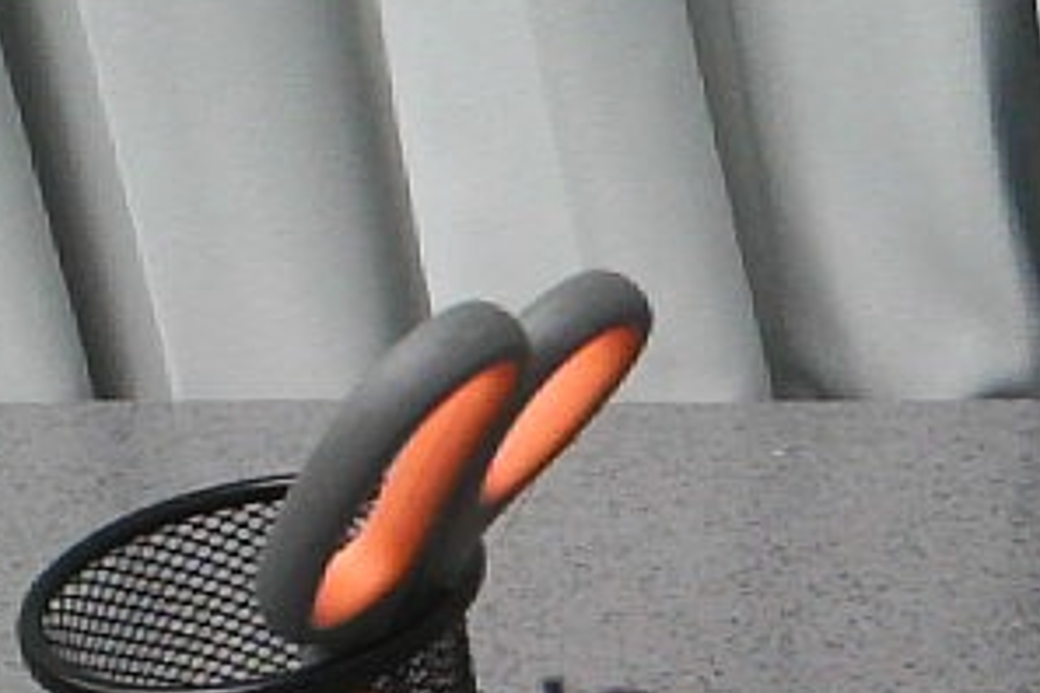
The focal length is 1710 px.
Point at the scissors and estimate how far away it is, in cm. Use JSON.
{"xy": [467, 411], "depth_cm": 25.8}
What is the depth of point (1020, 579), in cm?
49.2
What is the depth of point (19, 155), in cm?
70.1
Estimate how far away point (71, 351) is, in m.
0.729
